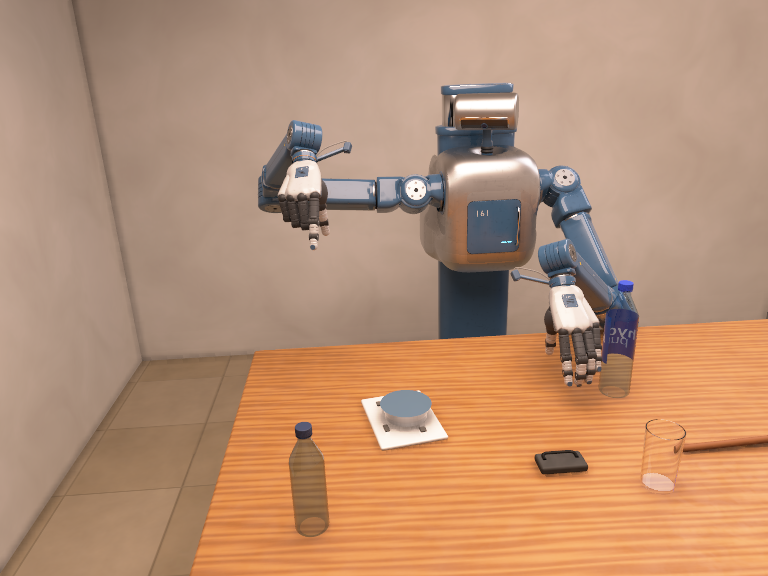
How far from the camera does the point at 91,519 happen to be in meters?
2.195

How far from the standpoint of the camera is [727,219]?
11.024 ft

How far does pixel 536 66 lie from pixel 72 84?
2212mm

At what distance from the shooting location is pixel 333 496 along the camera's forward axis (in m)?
1.199

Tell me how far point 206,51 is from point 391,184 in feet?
4.843

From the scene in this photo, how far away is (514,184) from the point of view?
1953 millimetres

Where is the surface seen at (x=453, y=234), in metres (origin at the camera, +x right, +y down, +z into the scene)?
(0.234, -0.180, 2.010)

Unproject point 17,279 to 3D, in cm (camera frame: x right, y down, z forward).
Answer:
(-133.5, -3.1, 217.1)

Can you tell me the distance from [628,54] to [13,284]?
2952mm

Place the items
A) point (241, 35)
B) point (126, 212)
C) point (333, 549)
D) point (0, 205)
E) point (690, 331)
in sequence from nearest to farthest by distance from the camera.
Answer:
1. point (333, 549)
2. point (690, 331)
3. point (0, 205)
4. point (241, 35)
5. point (126, 212)

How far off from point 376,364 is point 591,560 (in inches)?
32.82

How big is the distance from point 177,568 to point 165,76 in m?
2.192

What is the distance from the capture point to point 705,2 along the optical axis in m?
2.954

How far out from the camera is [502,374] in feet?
5.397

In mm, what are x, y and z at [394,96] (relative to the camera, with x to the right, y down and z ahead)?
(53, -964, 3000)

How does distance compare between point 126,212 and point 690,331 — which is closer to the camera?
point 690,331

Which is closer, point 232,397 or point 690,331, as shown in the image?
point 690,331

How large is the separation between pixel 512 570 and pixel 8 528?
1843 mm

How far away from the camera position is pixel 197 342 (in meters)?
3.383

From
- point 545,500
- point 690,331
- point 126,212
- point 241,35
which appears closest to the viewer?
point 545,500

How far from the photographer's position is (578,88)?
3.053m

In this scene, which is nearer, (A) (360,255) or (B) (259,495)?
(B) (259,495)

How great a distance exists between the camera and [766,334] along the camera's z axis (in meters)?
1.824
